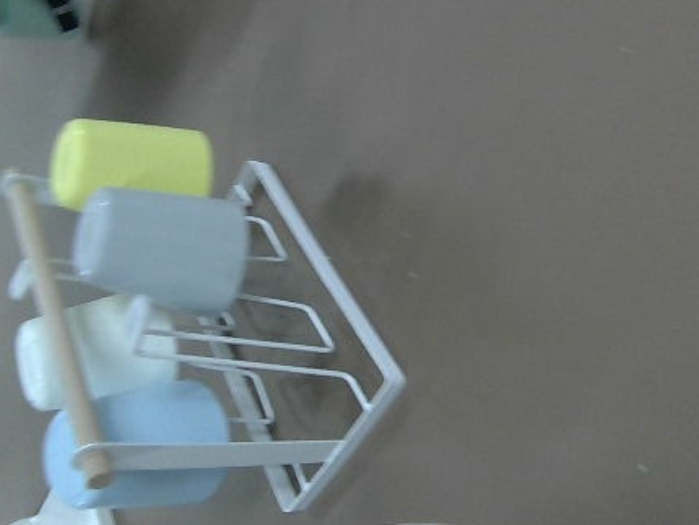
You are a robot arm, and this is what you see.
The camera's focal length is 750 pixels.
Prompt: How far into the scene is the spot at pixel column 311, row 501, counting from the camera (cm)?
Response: 50.1

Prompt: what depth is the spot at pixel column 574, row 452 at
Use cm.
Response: 36.2

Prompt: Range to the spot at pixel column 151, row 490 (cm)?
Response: 43.0

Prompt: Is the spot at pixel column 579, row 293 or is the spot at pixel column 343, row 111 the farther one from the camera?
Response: spot at pixel column 343, row 111

